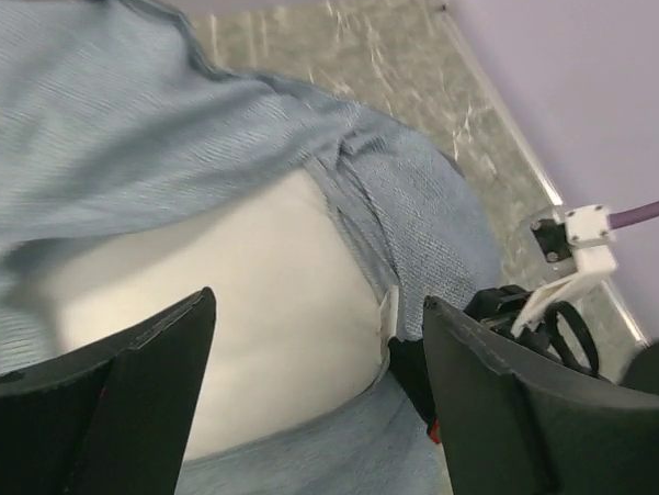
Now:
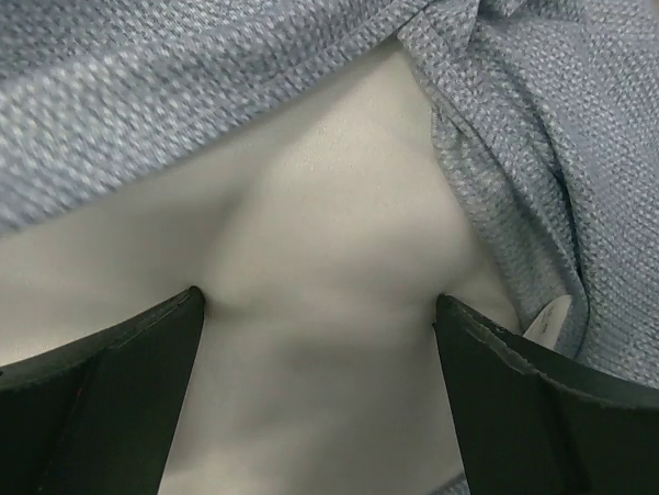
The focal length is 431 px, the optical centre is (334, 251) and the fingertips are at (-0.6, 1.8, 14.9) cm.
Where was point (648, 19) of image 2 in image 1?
[428, 151]
